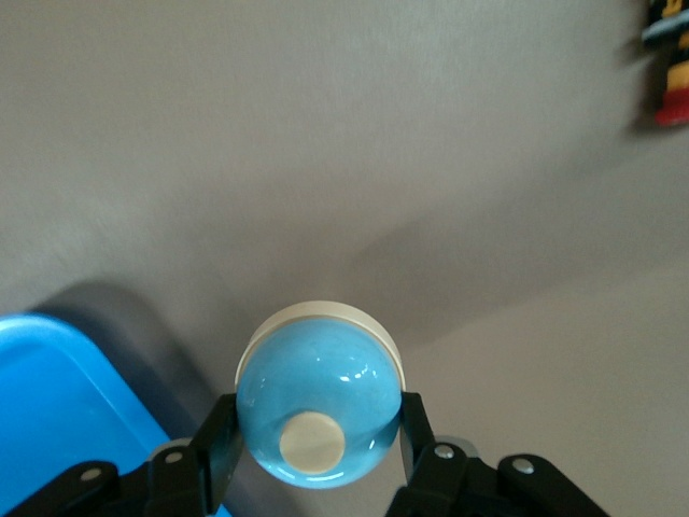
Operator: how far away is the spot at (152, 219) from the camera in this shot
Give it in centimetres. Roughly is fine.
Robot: ~21 centimetres
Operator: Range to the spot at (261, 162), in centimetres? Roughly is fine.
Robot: ~20 centimetres
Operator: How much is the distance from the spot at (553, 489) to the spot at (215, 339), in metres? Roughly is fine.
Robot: ~0.18 metres
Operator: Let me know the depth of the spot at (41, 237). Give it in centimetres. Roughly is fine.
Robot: ~21 centimetres
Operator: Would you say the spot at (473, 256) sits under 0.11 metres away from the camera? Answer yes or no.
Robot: No
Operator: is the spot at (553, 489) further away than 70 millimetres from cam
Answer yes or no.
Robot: Yes
